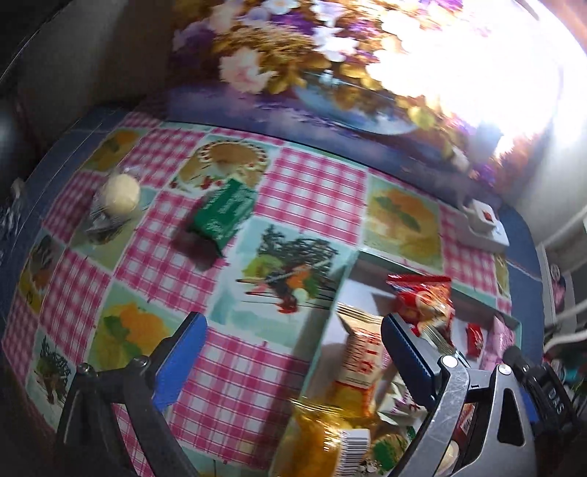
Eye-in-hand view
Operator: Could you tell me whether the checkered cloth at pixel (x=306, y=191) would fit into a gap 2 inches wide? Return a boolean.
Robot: false
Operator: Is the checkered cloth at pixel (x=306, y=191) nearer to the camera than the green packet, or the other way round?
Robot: the green packet
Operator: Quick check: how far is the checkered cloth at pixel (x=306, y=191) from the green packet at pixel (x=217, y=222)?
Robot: 4.5 inches
